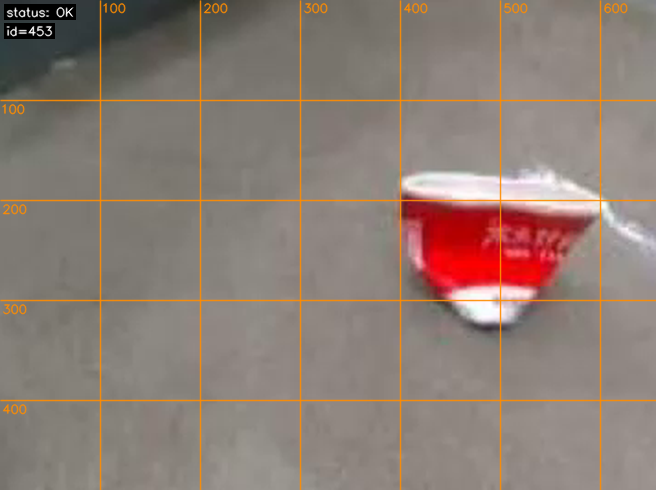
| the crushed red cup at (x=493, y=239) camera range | 27.9 inches |
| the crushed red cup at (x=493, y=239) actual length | 5.2 inches |
